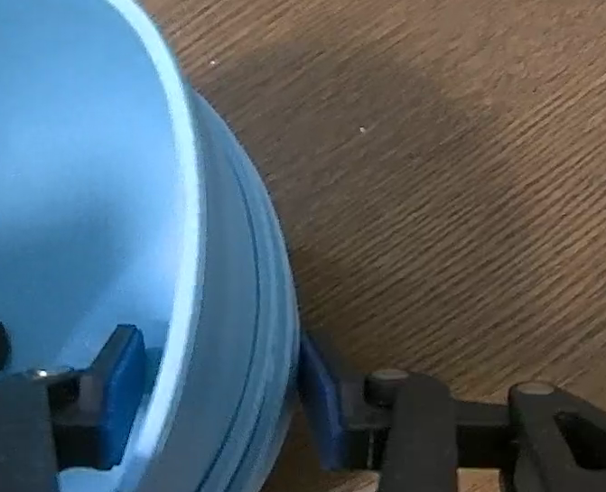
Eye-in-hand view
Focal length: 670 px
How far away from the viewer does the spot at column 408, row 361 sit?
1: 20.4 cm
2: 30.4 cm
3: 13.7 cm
1

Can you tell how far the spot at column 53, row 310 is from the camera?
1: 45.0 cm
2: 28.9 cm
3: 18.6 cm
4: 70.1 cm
3

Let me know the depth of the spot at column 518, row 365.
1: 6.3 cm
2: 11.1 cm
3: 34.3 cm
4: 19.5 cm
4

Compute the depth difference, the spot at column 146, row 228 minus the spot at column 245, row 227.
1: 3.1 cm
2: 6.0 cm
2

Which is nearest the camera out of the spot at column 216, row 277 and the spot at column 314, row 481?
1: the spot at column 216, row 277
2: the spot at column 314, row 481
1

